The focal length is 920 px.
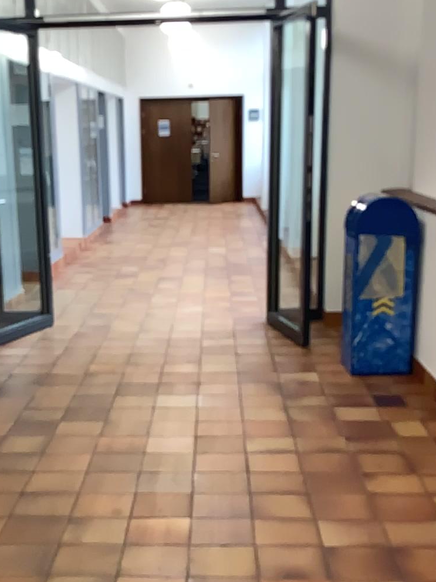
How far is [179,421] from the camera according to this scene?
4867 mm

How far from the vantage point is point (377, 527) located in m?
3.59

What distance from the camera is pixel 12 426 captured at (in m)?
4.77

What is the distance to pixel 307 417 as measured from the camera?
4.96 meters

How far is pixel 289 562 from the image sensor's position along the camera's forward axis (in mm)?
3282

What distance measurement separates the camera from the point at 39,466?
4220 mm
